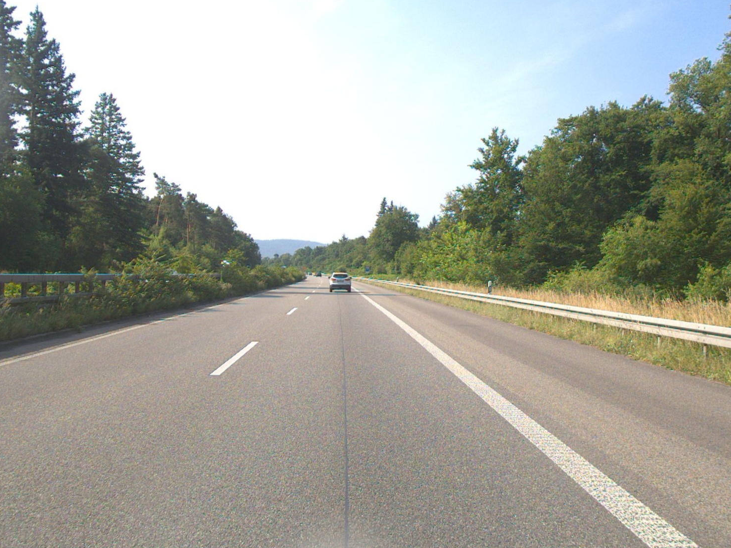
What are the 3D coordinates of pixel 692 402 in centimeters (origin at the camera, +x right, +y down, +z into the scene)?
(410, 154, 1011)

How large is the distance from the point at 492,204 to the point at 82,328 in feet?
196

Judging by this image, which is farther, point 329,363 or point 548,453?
point 329,363

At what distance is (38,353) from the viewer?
50.3ft

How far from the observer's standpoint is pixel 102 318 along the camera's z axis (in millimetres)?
22278

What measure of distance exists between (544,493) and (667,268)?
46.6 metres

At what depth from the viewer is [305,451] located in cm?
708

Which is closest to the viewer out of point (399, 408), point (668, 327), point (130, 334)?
point (399, 408)

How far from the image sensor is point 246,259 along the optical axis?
61.0 metres

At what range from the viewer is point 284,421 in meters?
8.58

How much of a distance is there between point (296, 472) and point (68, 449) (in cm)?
213

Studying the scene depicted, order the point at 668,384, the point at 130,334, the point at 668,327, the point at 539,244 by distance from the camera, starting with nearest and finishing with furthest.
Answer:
1. the point at 668,384
2. the point at 668,327
3. the point at 130,334
4. the point at 539,244

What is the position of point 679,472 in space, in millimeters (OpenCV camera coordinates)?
(2545, 1532, 6510)

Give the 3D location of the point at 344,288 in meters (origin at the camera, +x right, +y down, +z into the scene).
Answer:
(-1.68, 1.11, 65.87)

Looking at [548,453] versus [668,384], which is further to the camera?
[668,384]

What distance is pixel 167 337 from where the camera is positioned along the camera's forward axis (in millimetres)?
19042

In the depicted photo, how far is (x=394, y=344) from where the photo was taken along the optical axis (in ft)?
60.0

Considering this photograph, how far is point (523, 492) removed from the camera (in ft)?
19.1

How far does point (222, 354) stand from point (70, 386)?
15.6ft

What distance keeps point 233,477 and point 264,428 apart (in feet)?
6.32

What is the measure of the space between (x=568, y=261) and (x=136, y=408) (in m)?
67.7

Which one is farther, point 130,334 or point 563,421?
point 130,334

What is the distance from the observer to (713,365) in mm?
13006
